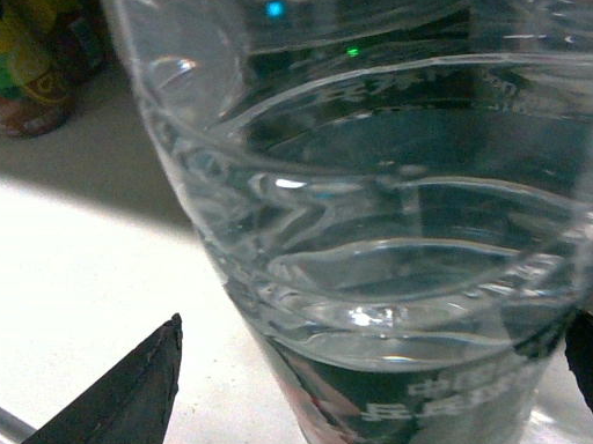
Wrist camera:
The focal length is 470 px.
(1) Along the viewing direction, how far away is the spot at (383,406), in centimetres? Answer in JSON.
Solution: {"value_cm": 6.8}
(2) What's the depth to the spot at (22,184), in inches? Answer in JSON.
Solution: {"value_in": 12.3}
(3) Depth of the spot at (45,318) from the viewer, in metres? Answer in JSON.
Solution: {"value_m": 0.231}
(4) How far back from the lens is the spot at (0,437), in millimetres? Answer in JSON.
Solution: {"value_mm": 196}
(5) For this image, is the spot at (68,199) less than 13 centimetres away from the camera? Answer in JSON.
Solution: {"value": false}
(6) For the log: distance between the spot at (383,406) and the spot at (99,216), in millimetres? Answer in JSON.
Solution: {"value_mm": 246}
